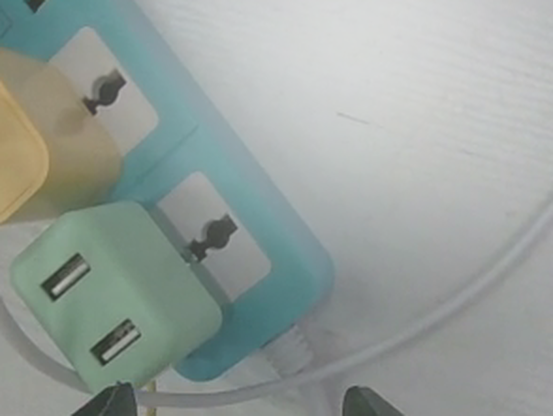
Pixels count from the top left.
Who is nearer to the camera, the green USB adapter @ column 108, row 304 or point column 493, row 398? When the green USB adapter @ column 108, row 304 and point column 493, row 398 are compared by distance to the camera, the closer is the green USB adapter @ column 108, row 304.
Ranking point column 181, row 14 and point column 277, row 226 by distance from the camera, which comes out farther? Of point column 181, row 14 and point column 277, row 226, the camera is farther from point column 181, row 14.
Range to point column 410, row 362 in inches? From the lens, point column 410, row 362 is about 8.6 in away.
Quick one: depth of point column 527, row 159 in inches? The distance between the lens and point column 527, row 159 is 8.2 in.
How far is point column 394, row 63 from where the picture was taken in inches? By my estimate, point column 394, row 63 is 8.5 in from the camera.
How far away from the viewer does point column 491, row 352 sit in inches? The depth of point column 491, row 352 is 8.4 in.
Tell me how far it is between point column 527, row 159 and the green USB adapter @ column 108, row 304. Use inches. The distance from point column 527, row 159 to the green USB adapter @ column 108, row 304 is 4.8 in.
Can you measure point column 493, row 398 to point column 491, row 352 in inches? In the real scene, point column 493, row 398 and point column 491, row 352 are separated by 0.5 in, point to point.
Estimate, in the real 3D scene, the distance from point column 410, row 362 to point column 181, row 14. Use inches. Going straight from point column 410, row 362 to point column 181, row 14 covers 4.9 in.
